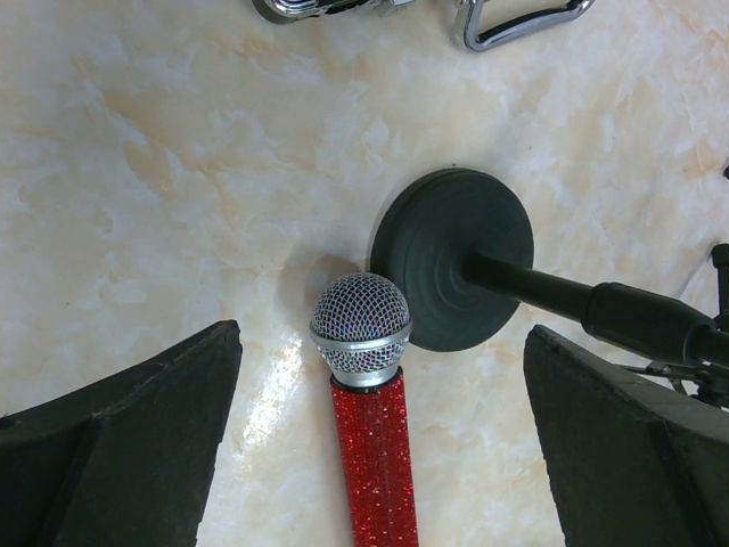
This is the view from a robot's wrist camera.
**Report the point-to-point distance between the point at <166, 71> and the point at <89, 285>. Answer in centimeters. Return JSON.**
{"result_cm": 9.9}

**What's the camera's distance to the point at <313, 146>? Answer in centimeters. Return JSON.**
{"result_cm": 24.8}

**Of the point at <89, 285> and the point at <453, 84>, is the latter farther from the camera? Return JSON.**
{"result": true}

**Please verify whether the lens is less than 11cm from the point at <301, 120>. Return JSON.**
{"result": false}

**What's the distance to the point at <262, 108> from the camera position? Answer in centimeters. Return JSON.**
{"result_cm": 23.4}

**does the point at <166, 71> sit further than 8.7cm away from the lens
Return JSON.**
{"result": true}

